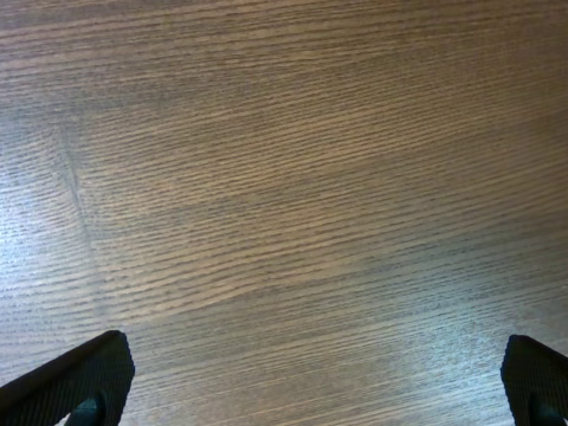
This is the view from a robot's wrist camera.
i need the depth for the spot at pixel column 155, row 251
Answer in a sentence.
By my estimate, the spot at pixel column 155, row 251 is 19.6 cm from the camera.

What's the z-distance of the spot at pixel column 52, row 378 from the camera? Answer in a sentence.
The range from the camera to the spot at pixel column 52, row 378 is 7.2 cm.

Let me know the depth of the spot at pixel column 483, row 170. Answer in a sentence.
Measured from the camera, the spot at pixel column 483, row 170 is 19.9 cm away.

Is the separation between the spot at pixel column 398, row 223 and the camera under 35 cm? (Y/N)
Y

